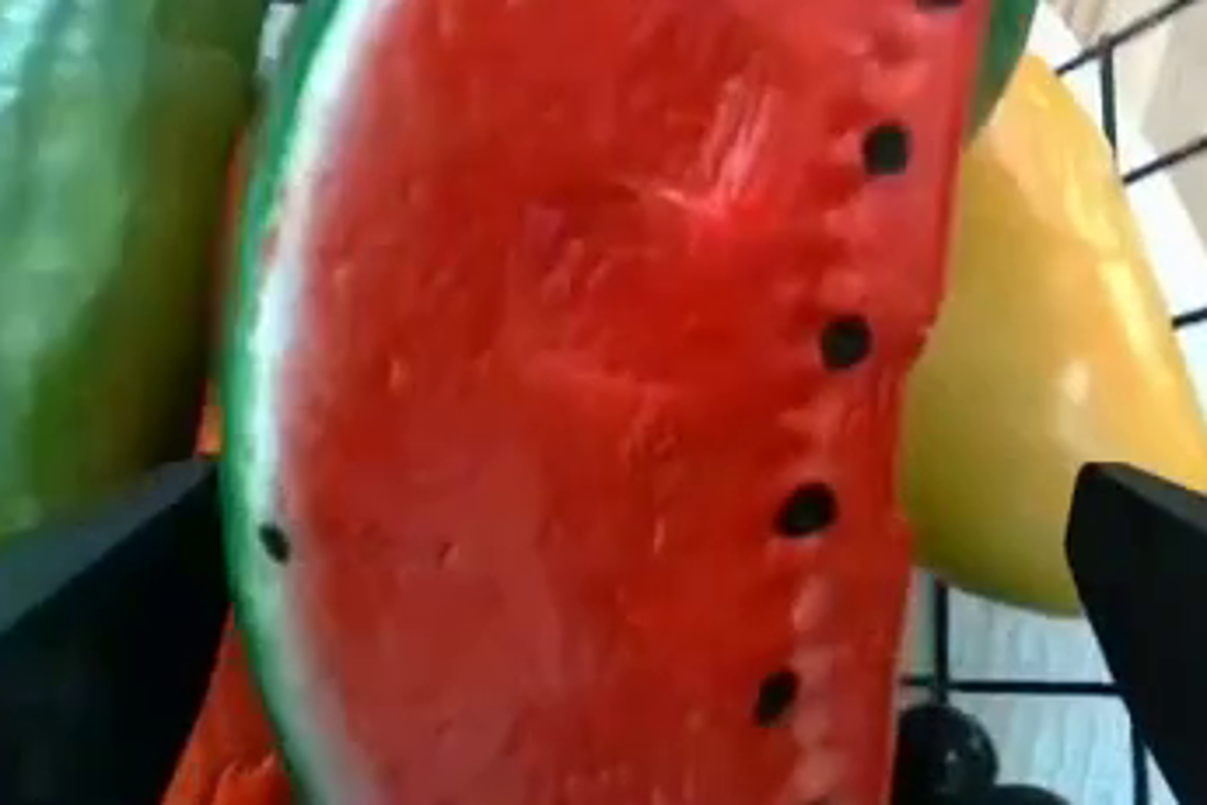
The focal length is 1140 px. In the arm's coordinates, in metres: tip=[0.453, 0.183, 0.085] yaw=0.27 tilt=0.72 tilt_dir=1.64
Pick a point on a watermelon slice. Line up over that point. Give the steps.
Watermelon slice: at (596, 204)
Where the gripper would land: (682, 514)
Offset right in the picture ≈ -0.014 m
Offset up in the picture ≈ 0.016 m
Picture right, in the arm's axes = (cos(yaw), sin(yaw)) = (cos(0.27), sin(0.27)) = (0.964, 0.267)
Picture up, in the arm's axes = (-sin(yaw), cos(yaw)) = (-0.267, 0.964)
Move = offset right · picture right + offset up · picture up = -0.014 · (0.964, 0.267) + 0.016 · (-0.267, 0.964) = (-0.018, 0.012) m
Target = tip + move = (0.453, 0.183) + (-0.018, 0.012) = (0.435, 0.195) m
Distance to move = √((-0.018)² + 0.012²) = 0.022 m
Lined up before moving (within 0.02 m)? 0.022 ≥ 0.02, so no
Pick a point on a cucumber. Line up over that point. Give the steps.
Cucumber: at (22, 362)
Where the gripper would land: (682, 514)
Offset right in the picture ≈ -0.068 m
Offset up in the picture ≈ 0.019 m
Picture right, in the arm's axes = (cos(yaw), sin(yaw)) = (cos(0.27), sin(0.27)) = (0.964, 0.267)
Picture up, in the arm's axes = (-sin(yaw), cos(yaw)) = (-0.267, 0.964)
Move = offset right · picture right + offset up · picture up = -0.068 · (0.964, 0.267) + 0.019 · (-0.267, 0.964) = (-0.071, 0.000) m
Target = tip + move = (0.453, 0.183) + (-0.071, 0.000) = (0.382, 0.183) m
Distance to move = √((-0.071)² + 0.000²) = 0.071 m
Lined up before moving (within 0.02 m)? 0.071 ≥ 0.02, so no
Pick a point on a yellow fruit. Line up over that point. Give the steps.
Yellow fruit: at (1047, 390)
Where the gripper would land: (682, 514)
Offset right in the picture ≈ 0.061 m
Offset up in the picture ≈ 0.024 m
Picture right, in the arm's axes = (cos(yaw), sin(yaw)) = (cos(0.27), sin(0.27)) = (0.964, 0.267)
Picture up, in the arm's axes = (-sin(yaw), cos(yaw)) = (-0.267, 0.964)
Move = offset right · picture right + offset up · picture up = 0.061 · (0.964, 0.267) + 0.024 · (-0.267, 0.964) = (0.052, 0.039) m
Target = tip + move = (0.453, 0.183) + (0.052, 0.039) = (0.505, 0.222) m
Distance to move = √(0.052² + 0.039²) = 0.065 m
Lined up before moving (within 0.02 m)? 0.065 ≥ 0.02, so no
